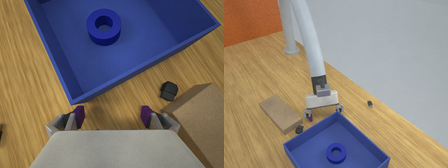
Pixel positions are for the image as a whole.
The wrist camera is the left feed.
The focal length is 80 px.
Query: What depth does the camera see the plug at <168, 91> at, in meters?
Result: 0.133 meters
Query: What depth does the camera see the bin at <132, 45> at, in meters?
Result: 0.158 meters
Query: What depth does the camera see the spot at pixel <74, 25> at, in meters?
Result: 0.165 meters
Query: What depth does the camera see the spot at pixel <127, 111> at, in meters?
Result: 0.140 meters
